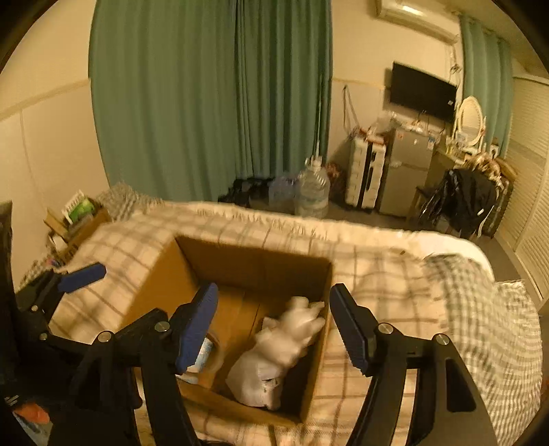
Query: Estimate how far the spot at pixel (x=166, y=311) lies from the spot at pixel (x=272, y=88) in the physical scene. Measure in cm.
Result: 216.6 centimetres
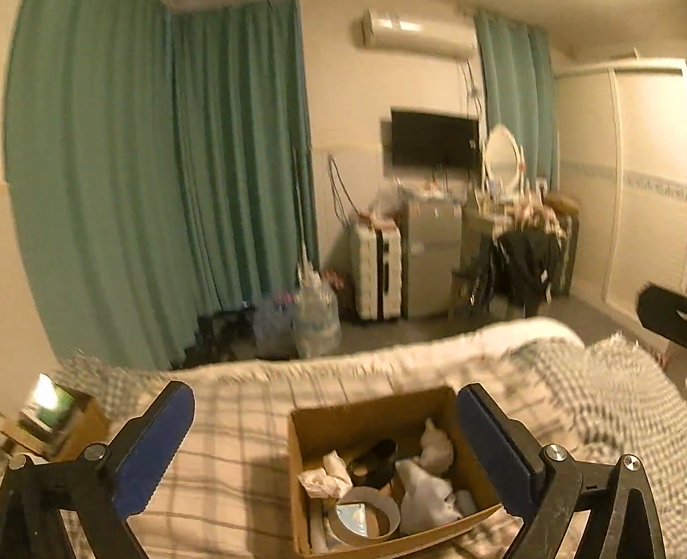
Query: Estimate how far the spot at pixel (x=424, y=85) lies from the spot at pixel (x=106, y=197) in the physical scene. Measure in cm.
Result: 220.8 centimetres
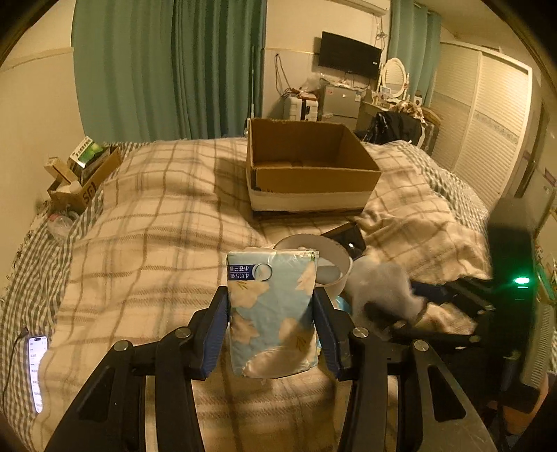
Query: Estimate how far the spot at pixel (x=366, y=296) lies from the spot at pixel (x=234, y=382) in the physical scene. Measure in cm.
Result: 14.1 centimetres
